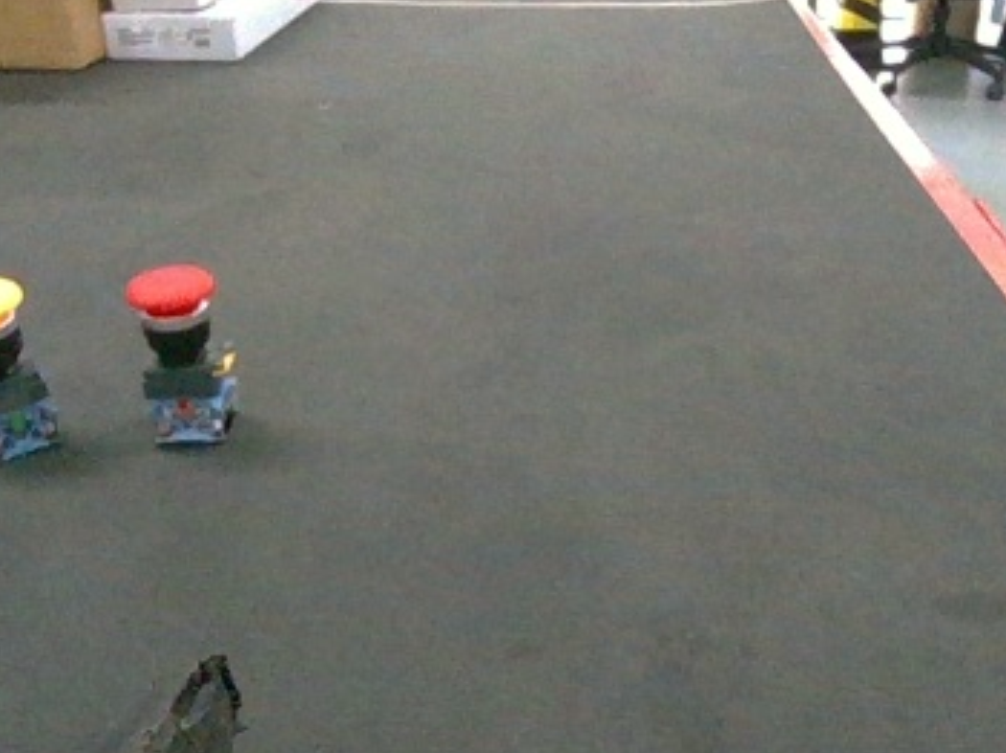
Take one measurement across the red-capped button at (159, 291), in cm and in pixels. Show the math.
Actual span ≈ 3.8 cm
Edges: (127, 291), (214, 291)
Apparent span = 214 − 127 = 87 px
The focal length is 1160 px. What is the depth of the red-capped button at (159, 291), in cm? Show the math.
Depth = focal length × actual span ÷ apparent span = 1160 × 3.8 ÷ 87 = 50.7 cm
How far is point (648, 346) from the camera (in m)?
0.645
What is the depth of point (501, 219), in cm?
81.1
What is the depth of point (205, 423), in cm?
53.4
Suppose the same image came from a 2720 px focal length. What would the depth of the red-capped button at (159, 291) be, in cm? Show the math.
Depth = focal length × actual span ÷ apparent span = 2720 × 3.8 ÷ 87 = 118.8 cm
